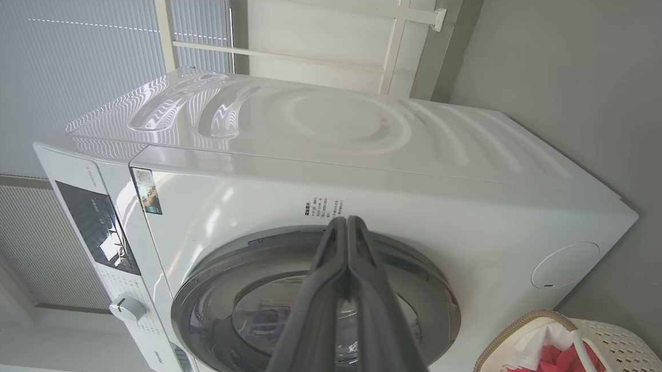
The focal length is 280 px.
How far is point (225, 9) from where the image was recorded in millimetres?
1160

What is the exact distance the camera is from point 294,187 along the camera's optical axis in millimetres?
356

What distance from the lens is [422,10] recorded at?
1.112m

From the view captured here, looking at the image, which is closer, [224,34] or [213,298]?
[213,298]

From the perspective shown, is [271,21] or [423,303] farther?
[271,21]

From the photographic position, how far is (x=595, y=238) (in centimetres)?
40.5

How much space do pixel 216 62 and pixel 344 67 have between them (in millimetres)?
559

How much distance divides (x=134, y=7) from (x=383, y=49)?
1.030 m

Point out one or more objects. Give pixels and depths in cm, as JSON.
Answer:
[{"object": "white railing", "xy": [316, 27], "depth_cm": 119.9}, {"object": "machine", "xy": [372, 146], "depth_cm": 45.0}]

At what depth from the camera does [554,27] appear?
2.096 feet

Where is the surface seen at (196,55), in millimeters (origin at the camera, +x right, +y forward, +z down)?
(-583, 1242, -563)

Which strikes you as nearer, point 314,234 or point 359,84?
point 314,234

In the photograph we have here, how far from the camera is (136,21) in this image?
1170mm

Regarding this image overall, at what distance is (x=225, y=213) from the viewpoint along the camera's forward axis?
382 millimetres

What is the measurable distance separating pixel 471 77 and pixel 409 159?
75.7cm

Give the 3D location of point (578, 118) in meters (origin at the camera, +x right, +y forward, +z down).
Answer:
(0.498, 0.543, -0.136)

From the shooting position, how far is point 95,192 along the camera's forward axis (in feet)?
1.186

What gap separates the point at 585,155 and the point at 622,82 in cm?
13.7
